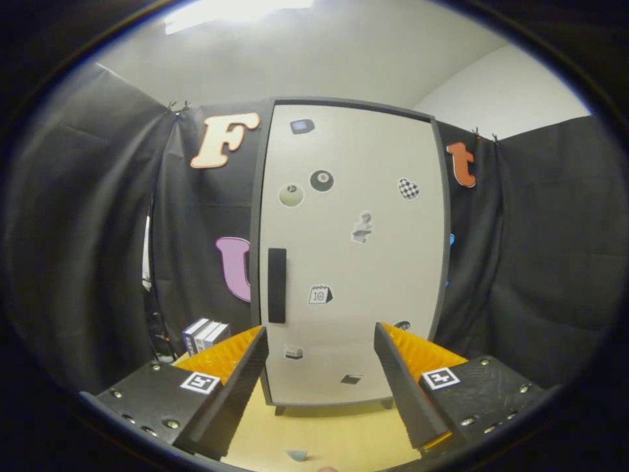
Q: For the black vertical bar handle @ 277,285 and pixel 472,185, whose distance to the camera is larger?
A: pixel 472,185
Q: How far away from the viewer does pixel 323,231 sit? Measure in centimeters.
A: 36.2 cm
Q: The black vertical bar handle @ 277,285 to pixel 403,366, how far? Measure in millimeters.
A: 292 mm
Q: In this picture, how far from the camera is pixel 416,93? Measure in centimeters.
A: 160.5 cm
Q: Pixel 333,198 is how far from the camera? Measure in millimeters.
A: 362 mm
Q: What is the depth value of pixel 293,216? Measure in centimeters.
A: 36.2 cm
